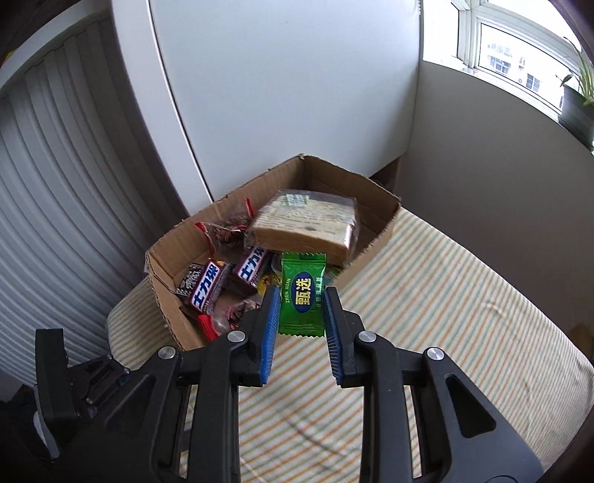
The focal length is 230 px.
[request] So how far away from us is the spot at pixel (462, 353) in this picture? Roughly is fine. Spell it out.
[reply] seventeen centimetres
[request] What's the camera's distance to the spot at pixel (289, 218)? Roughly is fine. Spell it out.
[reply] twenty-four centimetres
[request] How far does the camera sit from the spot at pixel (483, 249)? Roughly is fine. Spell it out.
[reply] fifty-eight centimetres
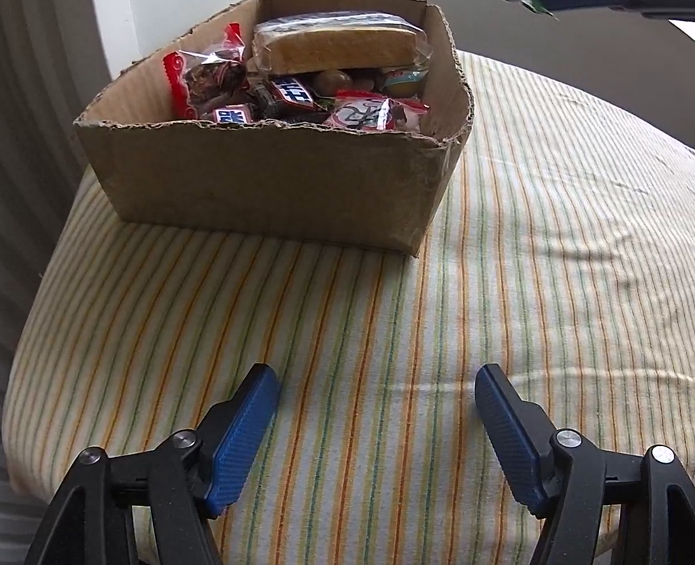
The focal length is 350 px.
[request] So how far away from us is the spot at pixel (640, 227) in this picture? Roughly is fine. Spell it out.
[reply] eighteen centimetres
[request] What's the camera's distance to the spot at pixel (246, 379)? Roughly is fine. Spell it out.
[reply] ten centimetres
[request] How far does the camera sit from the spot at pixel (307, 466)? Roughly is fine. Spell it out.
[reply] ten centimetres
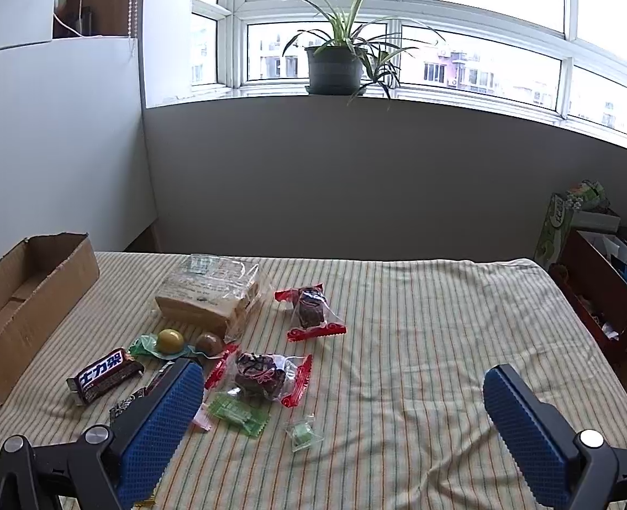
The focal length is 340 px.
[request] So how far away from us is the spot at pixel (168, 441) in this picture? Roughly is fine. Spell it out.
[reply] eight centimetres
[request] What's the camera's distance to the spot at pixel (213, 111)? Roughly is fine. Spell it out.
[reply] seventy-five centimetres
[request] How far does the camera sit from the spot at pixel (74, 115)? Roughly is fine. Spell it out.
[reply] fifty-two centimetres
